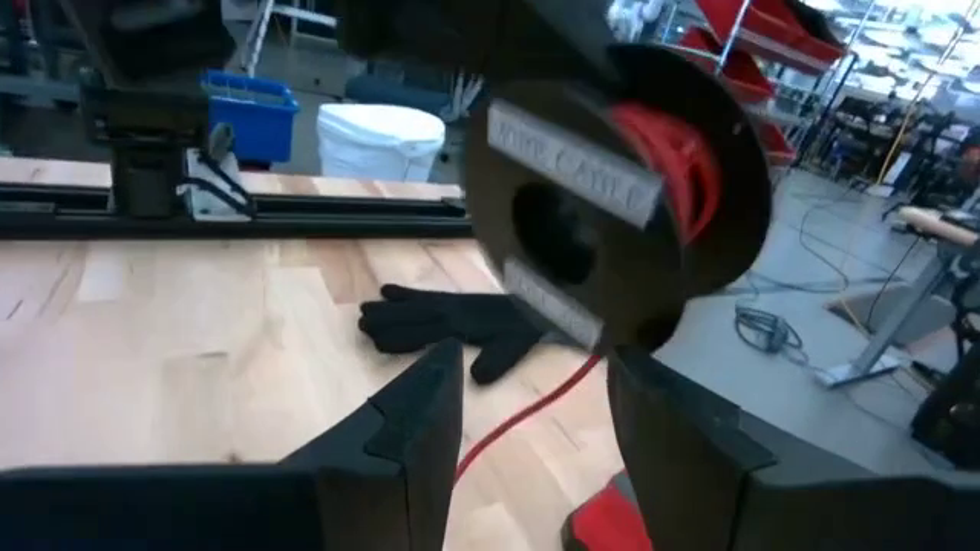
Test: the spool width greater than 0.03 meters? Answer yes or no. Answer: Yes.
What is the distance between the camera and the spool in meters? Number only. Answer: 0.09
